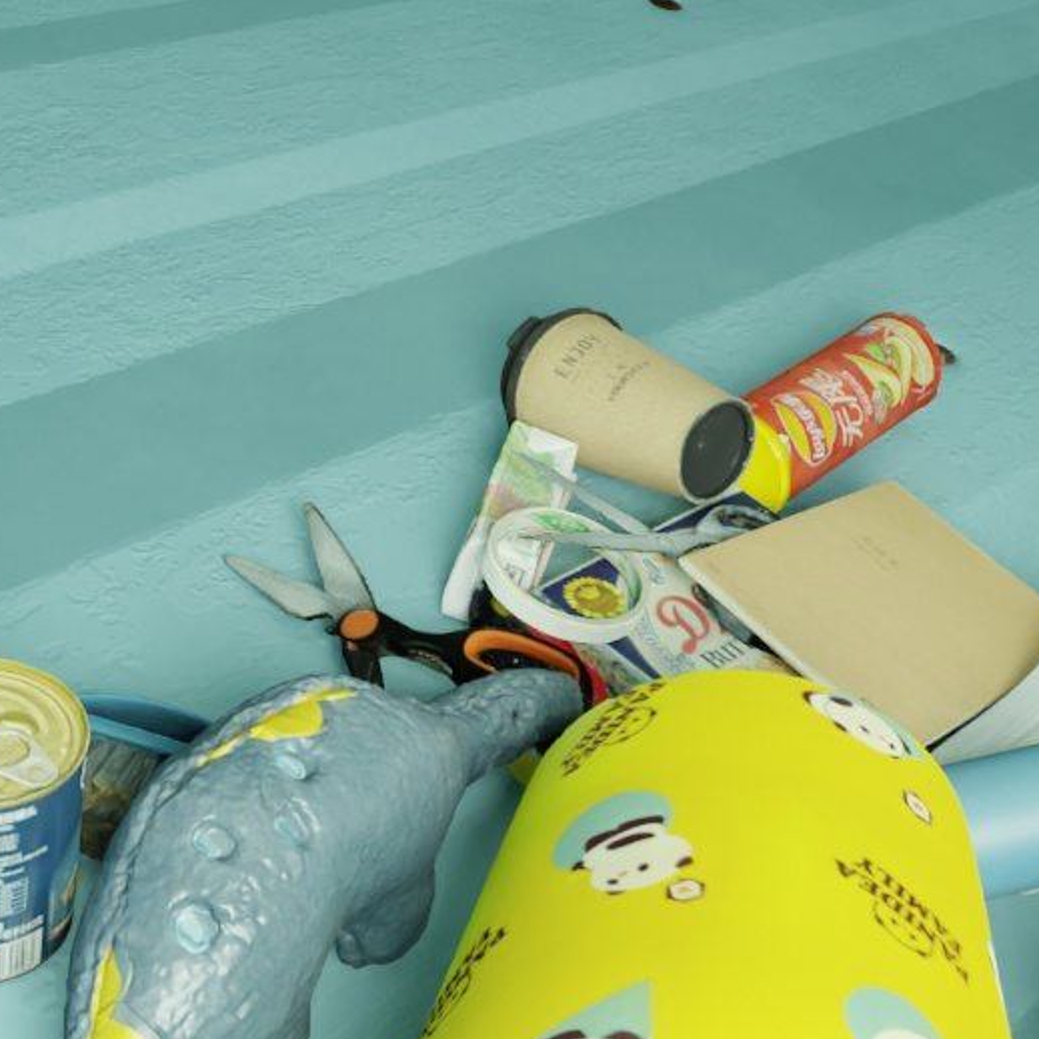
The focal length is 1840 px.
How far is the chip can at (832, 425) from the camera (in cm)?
112.7
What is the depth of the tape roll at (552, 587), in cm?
90.6
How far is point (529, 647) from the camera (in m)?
0.886
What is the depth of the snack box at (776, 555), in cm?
94.9
